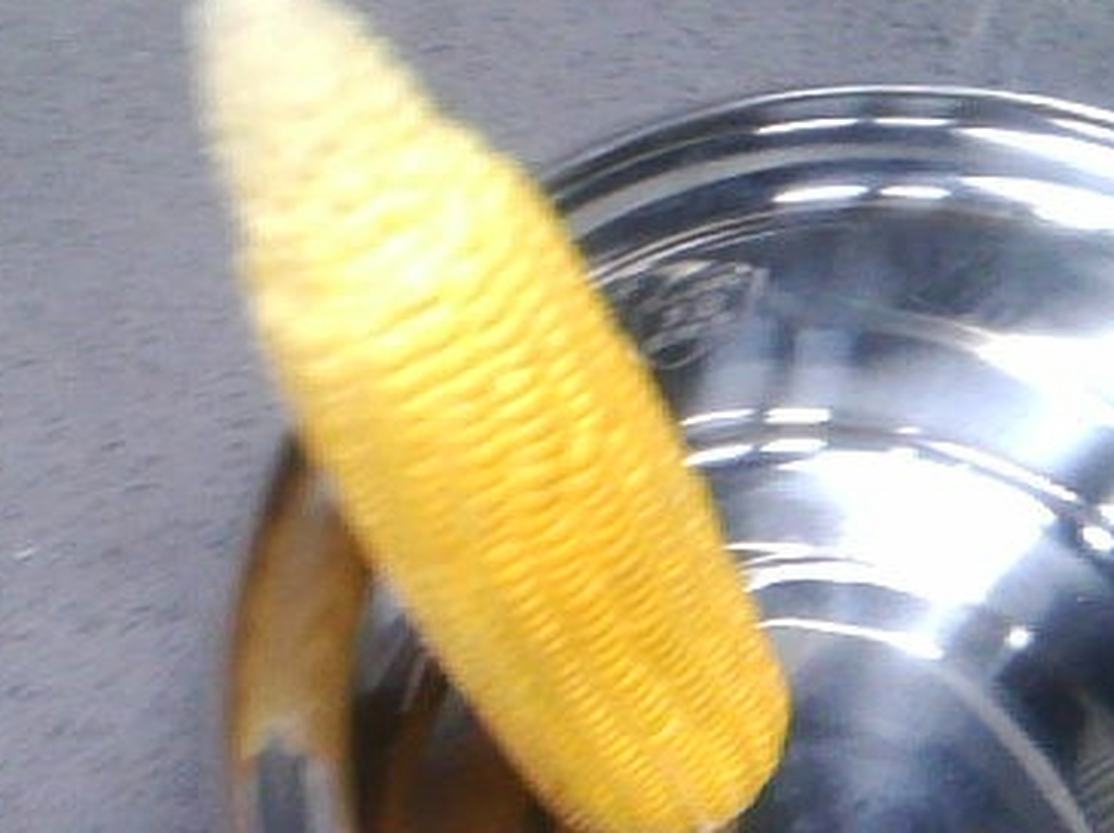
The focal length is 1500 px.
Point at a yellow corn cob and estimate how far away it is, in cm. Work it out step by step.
Position in the image: (489, 431)
Edge pixels: (336, 483), (615, 325)
Size in the image = √((615 - 336)² + (483 - 325)²) = 321 px
Actual size ≈ 4.1 cm
Depth = focal length × actual size / size in the image = 1500 × 4.1 / 321 = 19.2 cm
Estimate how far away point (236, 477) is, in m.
0.374
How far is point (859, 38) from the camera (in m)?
0.466
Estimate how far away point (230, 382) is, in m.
0.387
